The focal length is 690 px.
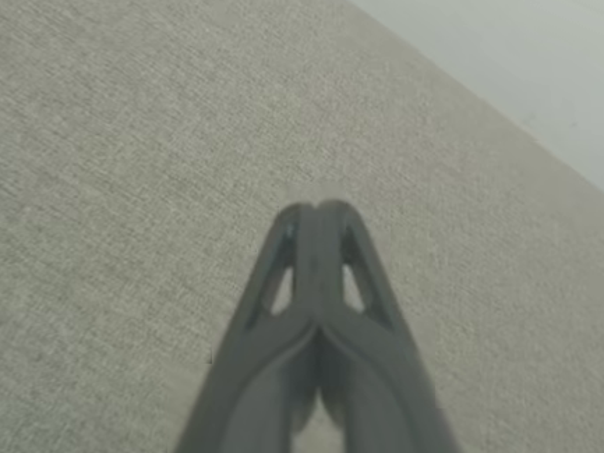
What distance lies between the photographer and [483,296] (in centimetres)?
31.0

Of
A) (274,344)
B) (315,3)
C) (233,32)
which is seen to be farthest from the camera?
(315,3)

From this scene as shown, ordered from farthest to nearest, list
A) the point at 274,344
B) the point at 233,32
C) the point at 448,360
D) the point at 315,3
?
the point at 315,3
the point at 233,32
the point at 448,360
the point at 274,344

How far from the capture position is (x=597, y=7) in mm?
618

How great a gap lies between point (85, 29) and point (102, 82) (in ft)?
0.094

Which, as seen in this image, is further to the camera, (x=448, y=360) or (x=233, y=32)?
(x=233, y=32)

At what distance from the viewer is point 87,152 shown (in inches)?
9.22

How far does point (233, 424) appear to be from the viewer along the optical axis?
7.2 cm

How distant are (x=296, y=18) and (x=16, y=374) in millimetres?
256

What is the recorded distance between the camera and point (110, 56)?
268mm

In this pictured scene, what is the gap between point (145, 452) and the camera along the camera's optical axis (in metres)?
0.193

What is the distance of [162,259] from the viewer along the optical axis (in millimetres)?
227

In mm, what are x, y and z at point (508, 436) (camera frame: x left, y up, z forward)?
(-81, -82, 268)

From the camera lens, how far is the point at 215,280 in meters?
0.234

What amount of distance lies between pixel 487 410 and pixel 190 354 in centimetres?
12.4

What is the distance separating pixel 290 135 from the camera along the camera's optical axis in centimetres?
30.2

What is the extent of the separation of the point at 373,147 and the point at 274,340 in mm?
261

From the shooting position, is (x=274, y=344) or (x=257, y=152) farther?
(x=257, y=152)

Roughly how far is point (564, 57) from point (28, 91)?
0.563m

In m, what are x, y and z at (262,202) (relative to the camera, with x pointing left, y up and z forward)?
(0.015, 0.010, 0.266)

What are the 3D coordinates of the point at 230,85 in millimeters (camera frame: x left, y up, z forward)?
(31, 63, 299)

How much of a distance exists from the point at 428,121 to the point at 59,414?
266 mm

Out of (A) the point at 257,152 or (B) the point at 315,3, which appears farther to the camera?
(B) the point at 315,3
